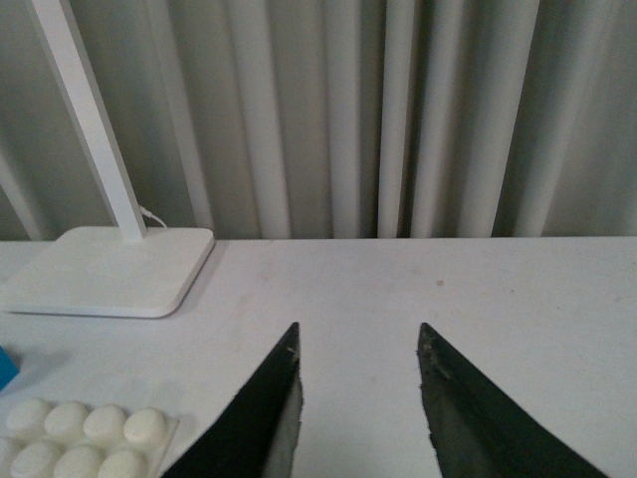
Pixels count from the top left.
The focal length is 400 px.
1. Tell me the distance from the viewpoint to the point at (216,66). Round it.
19 inches
2. Given the point at (318,183) and the blue brick, return the one closer to the camera.
the blue brick
3. How far back from the lens is the point at (329,174)? Round it.
21 inches
